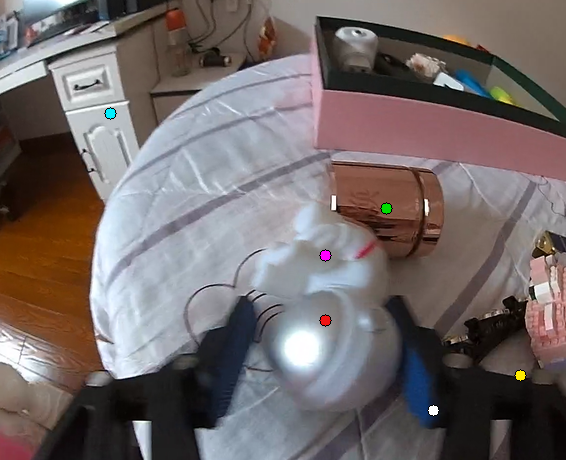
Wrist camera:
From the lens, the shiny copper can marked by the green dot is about 11.6 cm away.
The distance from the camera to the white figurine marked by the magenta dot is 9.8 cm.
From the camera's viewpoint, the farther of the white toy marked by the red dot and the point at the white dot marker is the white toy marked by the red dot.
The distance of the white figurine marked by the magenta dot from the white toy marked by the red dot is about 2.2 cm.
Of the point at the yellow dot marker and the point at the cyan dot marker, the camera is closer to the point at the yellow dot marker.
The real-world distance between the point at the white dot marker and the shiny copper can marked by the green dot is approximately 7.9 cm.
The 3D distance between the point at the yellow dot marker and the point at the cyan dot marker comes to 106.8 cm.
